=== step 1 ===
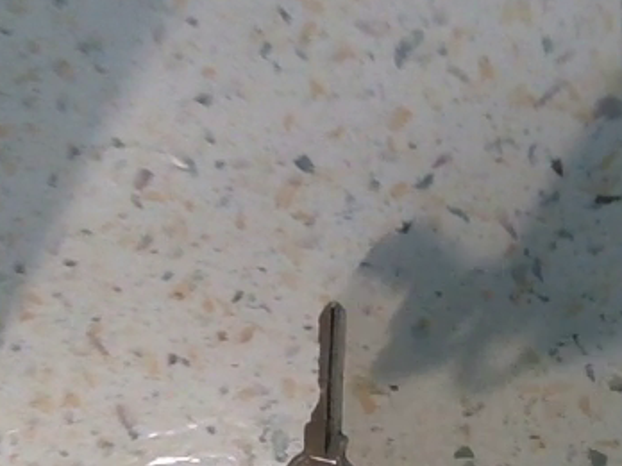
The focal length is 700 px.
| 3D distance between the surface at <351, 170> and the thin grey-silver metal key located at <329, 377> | 30 mm |
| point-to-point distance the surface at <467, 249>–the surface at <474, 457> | 30 mm |
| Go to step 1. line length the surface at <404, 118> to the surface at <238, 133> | 24 mm |
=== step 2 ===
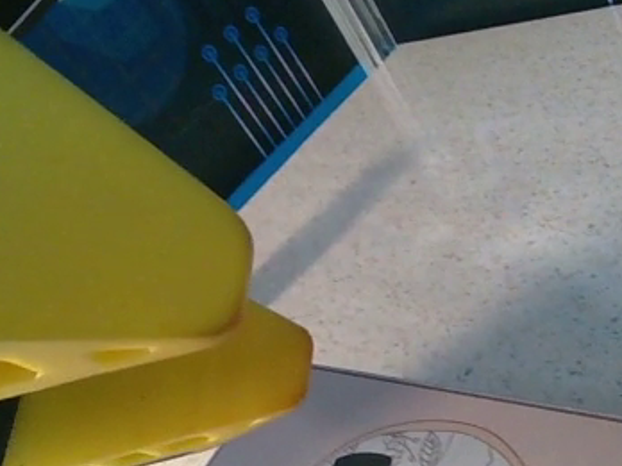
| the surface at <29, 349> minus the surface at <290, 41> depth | -798 mm |
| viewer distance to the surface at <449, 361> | 415 mm |
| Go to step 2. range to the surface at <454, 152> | 598 mm |
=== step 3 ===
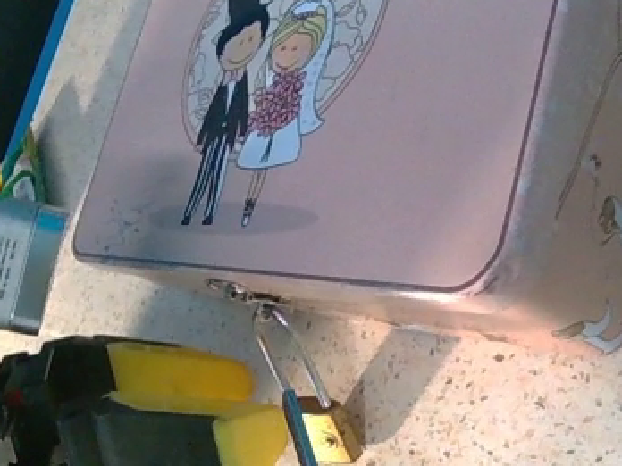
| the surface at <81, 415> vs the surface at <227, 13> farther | The surface at <227, 13> |
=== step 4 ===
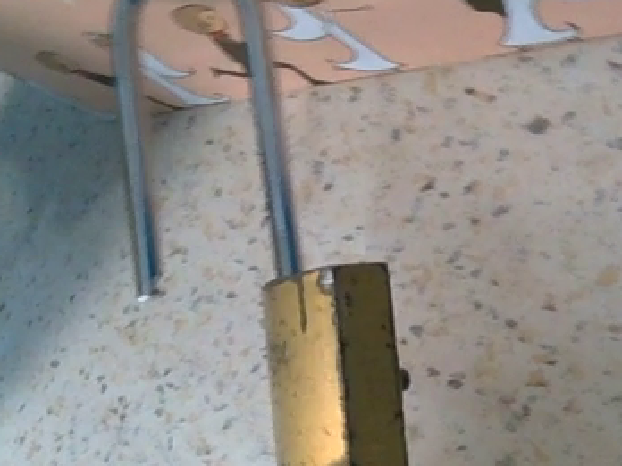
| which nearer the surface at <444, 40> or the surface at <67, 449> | The surface at <444, 40> |
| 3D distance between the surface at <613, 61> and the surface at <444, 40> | 30 mm |
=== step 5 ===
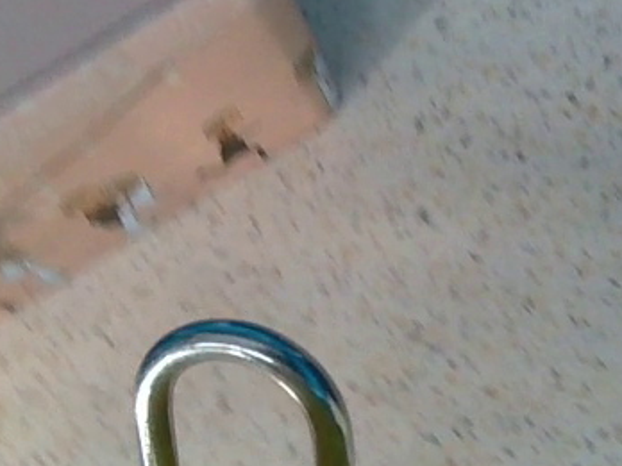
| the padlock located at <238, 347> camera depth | 75 mm |
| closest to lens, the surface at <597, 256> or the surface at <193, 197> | The surface at <597, 256> |
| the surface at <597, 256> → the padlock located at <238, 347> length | 157 mm |
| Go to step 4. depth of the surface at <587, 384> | 102 mm |
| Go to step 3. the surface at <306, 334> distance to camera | 334 mm |
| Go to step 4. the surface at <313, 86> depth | 165 mm |
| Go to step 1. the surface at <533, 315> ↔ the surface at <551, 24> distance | 38 mm |
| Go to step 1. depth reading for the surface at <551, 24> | 90 mm |
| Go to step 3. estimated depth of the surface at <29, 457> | 229 mm |
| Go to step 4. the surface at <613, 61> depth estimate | 116 mm |
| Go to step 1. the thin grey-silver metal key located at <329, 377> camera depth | 102 mm |
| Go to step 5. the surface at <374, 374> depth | 210 mm |
